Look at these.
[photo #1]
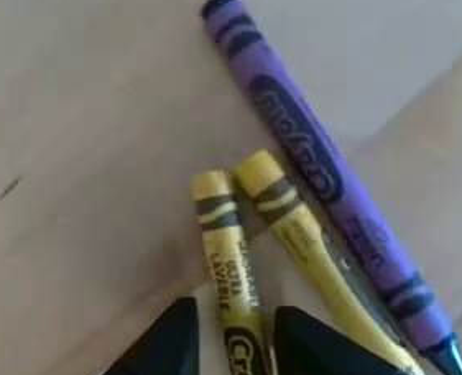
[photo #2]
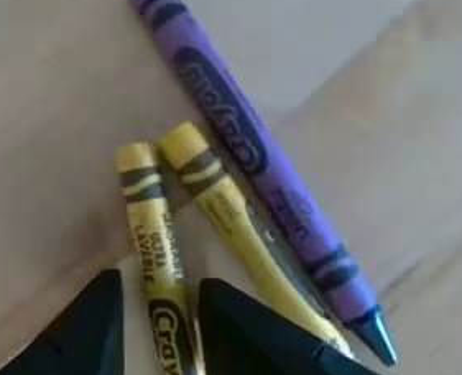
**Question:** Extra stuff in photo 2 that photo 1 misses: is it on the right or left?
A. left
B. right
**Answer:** B.

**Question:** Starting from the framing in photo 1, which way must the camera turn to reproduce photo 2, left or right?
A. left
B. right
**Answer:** B.

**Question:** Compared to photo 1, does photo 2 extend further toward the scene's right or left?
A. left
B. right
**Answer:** B.

